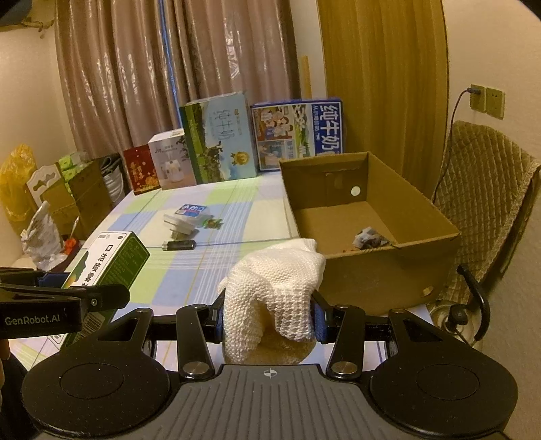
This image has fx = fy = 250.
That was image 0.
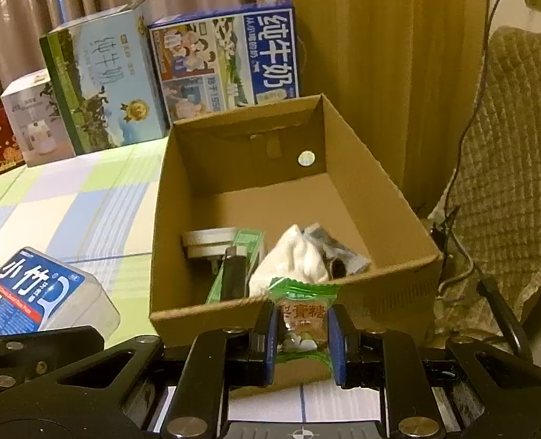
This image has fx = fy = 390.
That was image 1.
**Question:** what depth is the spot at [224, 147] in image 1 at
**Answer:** 54.0 cm

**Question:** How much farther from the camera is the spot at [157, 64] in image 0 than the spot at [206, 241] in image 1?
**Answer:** 84.5 cm

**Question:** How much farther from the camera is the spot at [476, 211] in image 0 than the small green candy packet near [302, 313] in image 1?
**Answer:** 45.6 cm

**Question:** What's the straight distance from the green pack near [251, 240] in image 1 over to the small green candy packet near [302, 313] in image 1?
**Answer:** 28.0 cm

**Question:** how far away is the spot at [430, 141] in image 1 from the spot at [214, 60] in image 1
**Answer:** 58.6 cm

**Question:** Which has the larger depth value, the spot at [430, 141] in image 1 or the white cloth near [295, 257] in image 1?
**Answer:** The spot at [430, 141] in image 1

